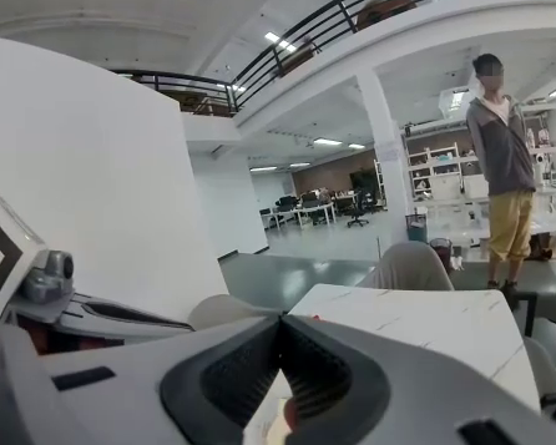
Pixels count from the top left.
viewer distance to the spot at [420, 205]: 6 ft
table pixel: [423, 324]
